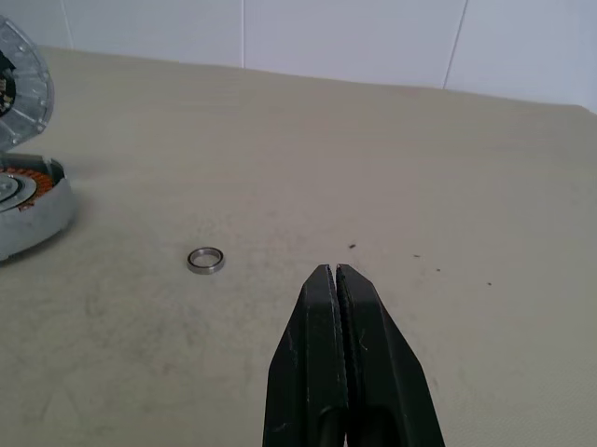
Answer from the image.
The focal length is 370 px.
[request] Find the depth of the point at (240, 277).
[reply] 190mm
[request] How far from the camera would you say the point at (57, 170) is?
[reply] 226mm
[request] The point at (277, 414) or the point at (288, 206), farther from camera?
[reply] the point at (288, 206)
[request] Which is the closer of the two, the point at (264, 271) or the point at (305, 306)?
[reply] the point at (305, 306)
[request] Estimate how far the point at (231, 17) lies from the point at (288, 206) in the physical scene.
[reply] 604mm
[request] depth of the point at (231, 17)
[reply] 709mm
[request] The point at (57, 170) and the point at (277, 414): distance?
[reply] 228mm
